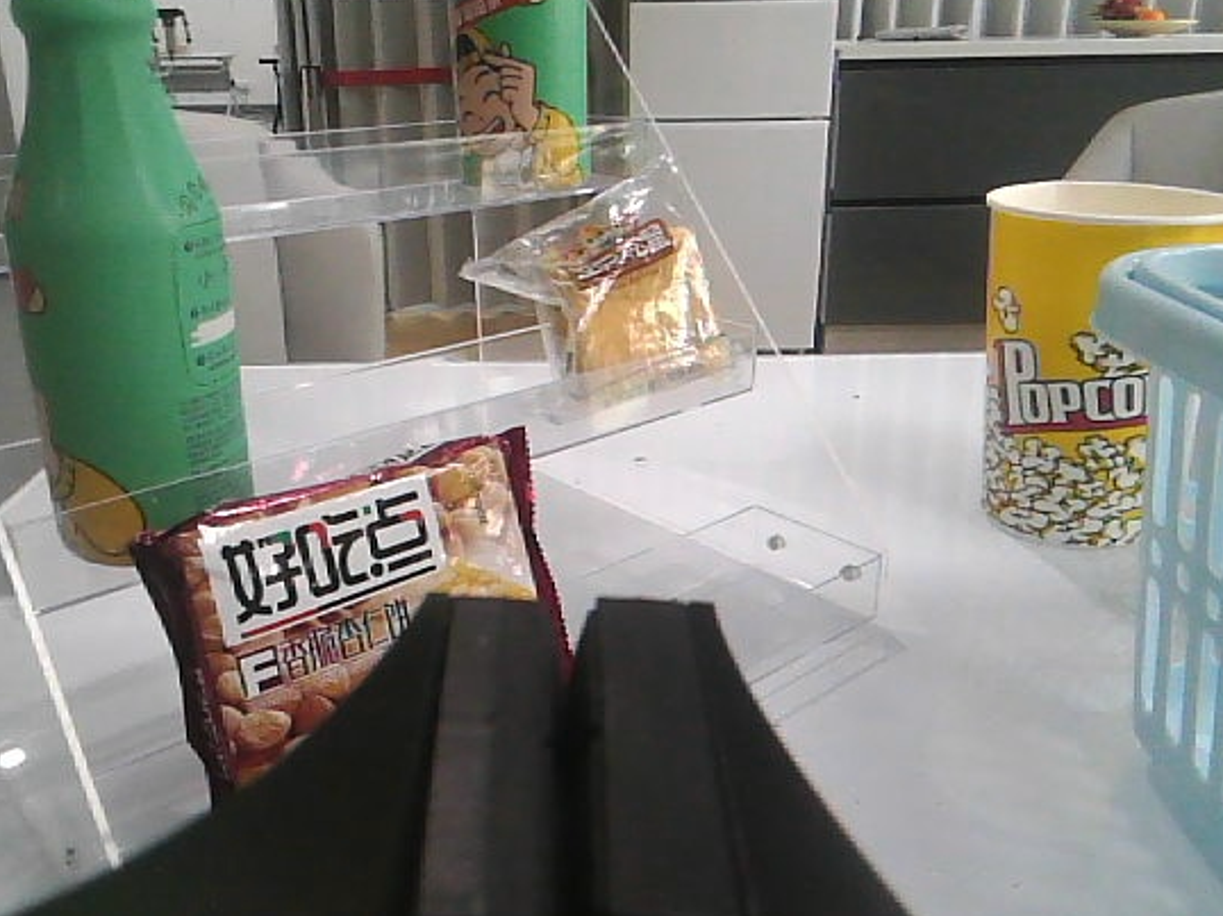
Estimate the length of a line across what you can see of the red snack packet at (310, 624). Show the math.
Physical span ≈ 13.5 cm
Opposite edges: (177, 664), (541, 557)
Span in the image = sqrt((541 - 177)^2 + (664 - 557)^2) = 379 px
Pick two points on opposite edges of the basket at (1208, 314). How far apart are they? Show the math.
Physical span ≈ 20.3 cm
Opposite edges: (1194, 248), (1194, 839)
Span in the image = 839 - 248 = 591 px
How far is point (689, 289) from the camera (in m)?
0.520
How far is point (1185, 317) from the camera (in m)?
0.321
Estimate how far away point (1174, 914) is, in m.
0.354
